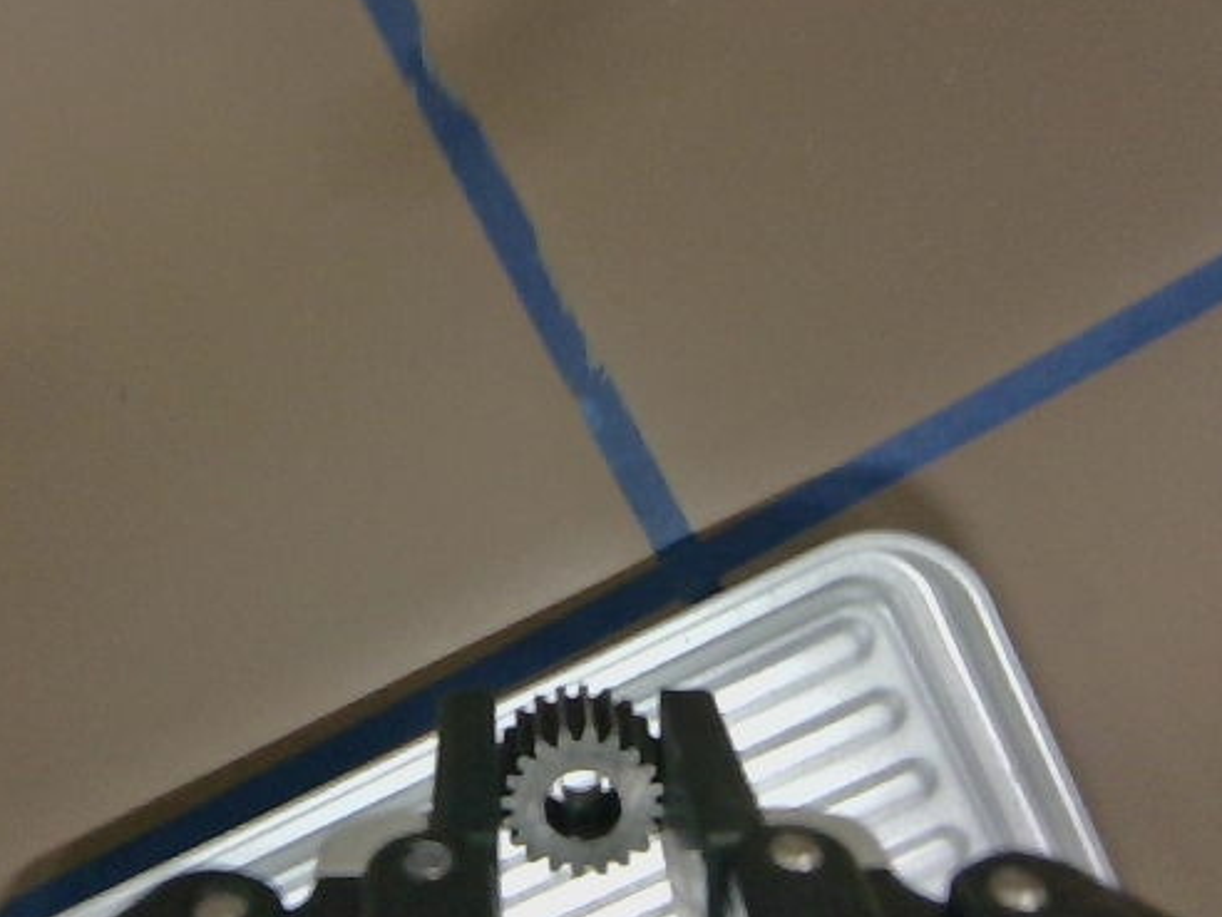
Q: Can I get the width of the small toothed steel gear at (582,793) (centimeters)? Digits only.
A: 1.7
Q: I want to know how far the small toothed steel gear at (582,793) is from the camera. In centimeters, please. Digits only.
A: 14.0
